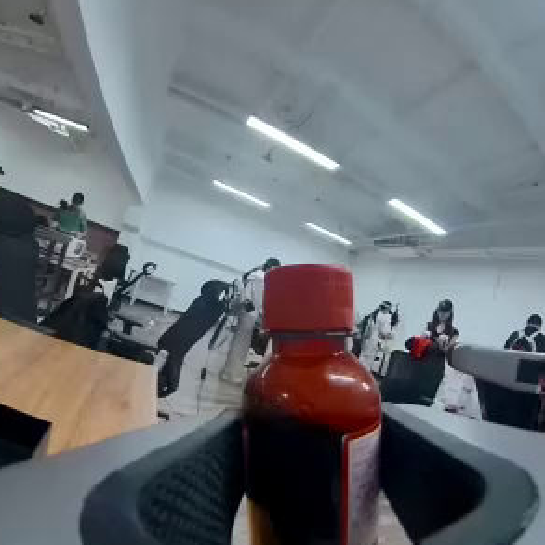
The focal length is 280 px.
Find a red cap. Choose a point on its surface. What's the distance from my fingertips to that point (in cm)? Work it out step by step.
Where the fingertips would meet: pixel (321, 397), depth ≈ 11.0 cm
Red cap: pixel (309, 300), depth ≈ 9.5 cm
Ahead = object depth − fingertip depth = 9.5 − 11.0 = -1.5 cm
Right of the fingertips ≈ -0.6 cm
Down from the fingertips ≈ -4.2 cm
Total distance = √(ahead² + right² + down²) = √((-1.5)² + (-0.6)² + (-4.2)²) = 4.5 cm
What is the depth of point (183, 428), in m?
0.08
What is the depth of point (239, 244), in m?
6.14
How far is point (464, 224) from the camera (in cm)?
509.7
